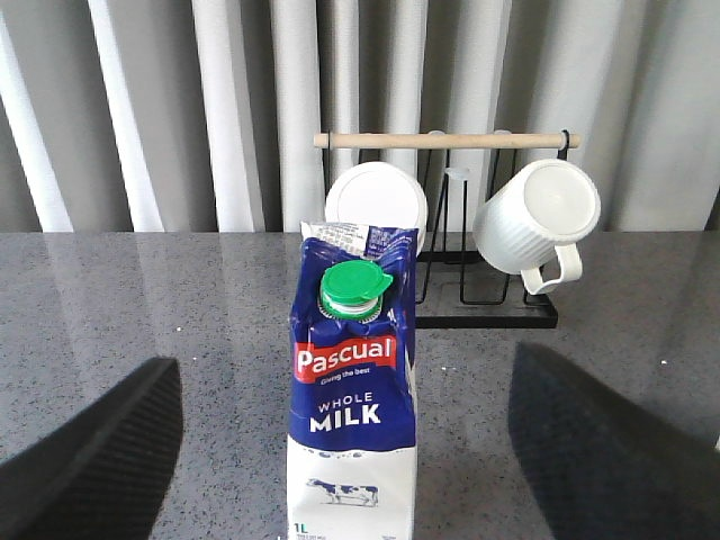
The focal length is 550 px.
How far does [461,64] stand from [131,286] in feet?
1.417

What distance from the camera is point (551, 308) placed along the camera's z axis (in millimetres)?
555

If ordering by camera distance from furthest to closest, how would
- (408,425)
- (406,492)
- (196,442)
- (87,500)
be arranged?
(196,442) → (406,492) → (408,425) → (87,500)

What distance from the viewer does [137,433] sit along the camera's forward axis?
0.085 meters

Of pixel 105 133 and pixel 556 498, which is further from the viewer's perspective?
pixel 105 133

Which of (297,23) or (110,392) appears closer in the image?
(110,392)

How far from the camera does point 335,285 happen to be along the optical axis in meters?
0.260

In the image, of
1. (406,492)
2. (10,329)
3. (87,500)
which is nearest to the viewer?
(87,500)

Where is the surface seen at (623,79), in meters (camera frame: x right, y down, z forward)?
(0.306, -0.193, 0.647)

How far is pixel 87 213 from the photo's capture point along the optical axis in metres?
0.695

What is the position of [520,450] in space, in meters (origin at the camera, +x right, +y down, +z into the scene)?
(0.030, 0.038, 0.103)

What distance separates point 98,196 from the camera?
27.33 inches

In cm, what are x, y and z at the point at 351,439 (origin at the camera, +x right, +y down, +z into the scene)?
(-0.5, 9.7, 27.8)

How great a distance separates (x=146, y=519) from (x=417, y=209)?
0.372 metres

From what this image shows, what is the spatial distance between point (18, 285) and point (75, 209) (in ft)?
0.416

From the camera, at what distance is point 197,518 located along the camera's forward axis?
36.5cm

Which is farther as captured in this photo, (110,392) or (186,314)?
(186,314)

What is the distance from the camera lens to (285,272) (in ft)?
2.039

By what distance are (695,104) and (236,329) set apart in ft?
1.918

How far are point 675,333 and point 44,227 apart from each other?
0.730 m

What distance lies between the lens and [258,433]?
1.395 ft

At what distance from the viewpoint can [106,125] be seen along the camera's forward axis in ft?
2.192

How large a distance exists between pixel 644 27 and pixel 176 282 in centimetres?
59.4
